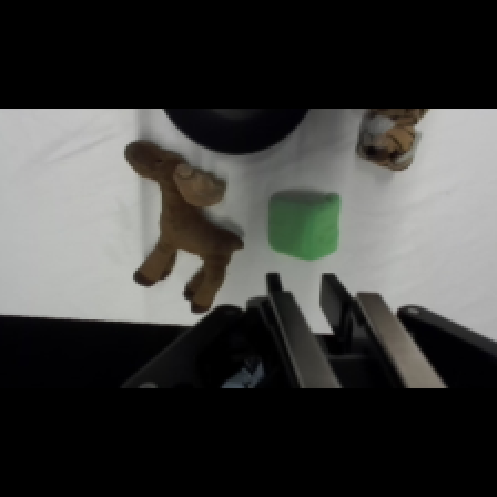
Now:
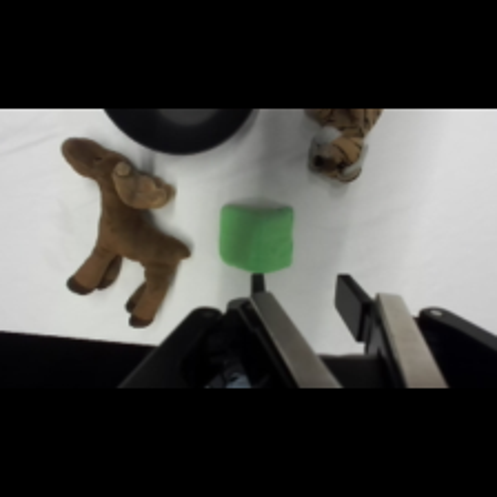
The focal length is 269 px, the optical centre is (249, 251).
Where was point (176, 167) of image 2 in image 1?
[227, 161]
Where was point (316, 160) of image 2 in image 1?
[368, 150]
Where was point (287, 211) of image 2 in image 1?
[334, 200]
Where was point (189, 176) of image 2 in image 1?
[240, 169]
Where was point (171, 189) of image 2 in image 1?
[223, 183]
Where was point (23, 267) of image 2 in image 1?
[89, 261]
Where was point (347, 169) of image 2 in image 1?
[399, 158]
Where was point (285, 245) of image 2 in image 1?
[333, 233]
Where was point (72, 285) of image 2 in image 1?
[138, 277]
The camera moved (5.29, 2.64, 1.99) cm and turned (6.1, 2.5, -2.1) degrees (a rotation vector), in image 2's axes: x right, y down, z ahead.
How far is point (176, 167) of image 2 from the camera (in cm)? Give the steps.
In image 1: (227, 161)
Lens distortion: small
Corrected for the turn = (227, 161) rotated by (-6.1, -2.5, 2.1) degrees = (219, 191)
Disparity in x = 219 − 176 = 43 px
Pixels from centre = 219 − 249 = -30 px
Depth = (focal length × move right − pixels from centre × move ahead) ÷ disparity = (269 × 5.29 − (-30) × 1.99) ÷ 43 = (1423.01 − (-59.7)) ÷ 43 = 1482.71 ÷ 43 = 34.5 cm
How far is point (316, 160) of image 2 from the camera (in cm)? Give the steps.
In image 1: (368, 150)
Lens distortion: small
Corrected for the turn = (368, 150) rotated by (-6.1, -2.5, 2.1) degrees = (354, 187)
Disparity in x = 354 − 316 = 38 px
Pixels from centre = 354 − 249 = 105 px
Depth = (focal length × move right − pixels from centre × move ahead) ÷ disparity = (269 × 5.29 − 105 × 1.99) ÷ 38 = (1423.01 − 208.95) ÷ 38 = 1214.06 ÷ 38 = 31.9 cm
